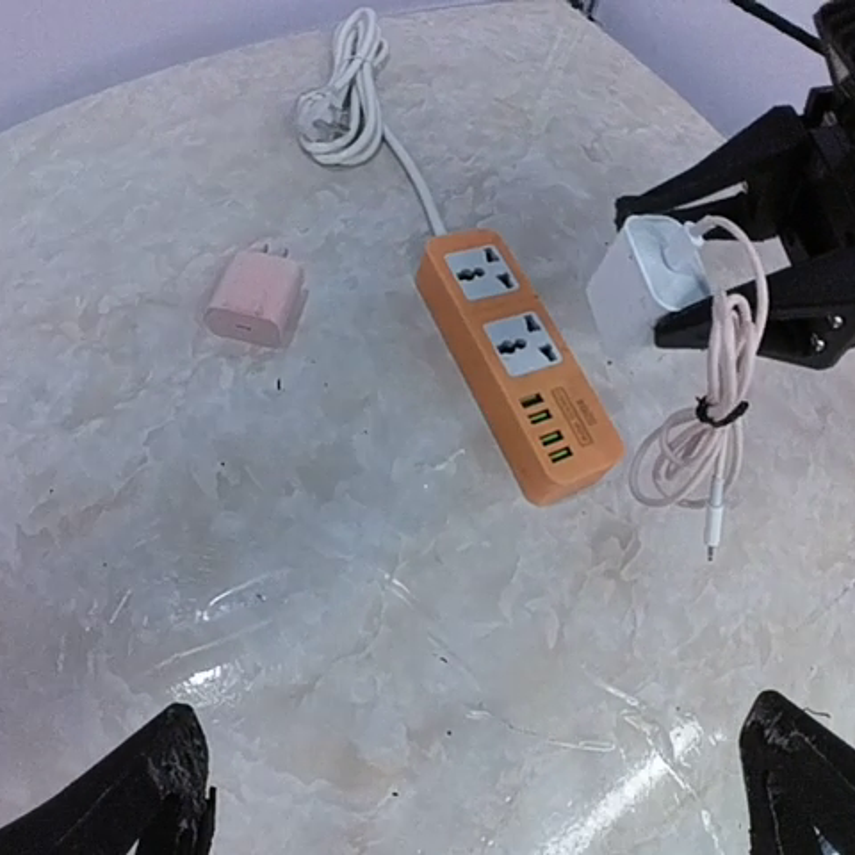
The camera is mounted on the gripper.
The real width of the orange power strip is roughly 5.6cm.
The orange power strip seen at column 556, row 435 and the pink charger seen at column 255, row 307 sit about 16.6cm from each other.
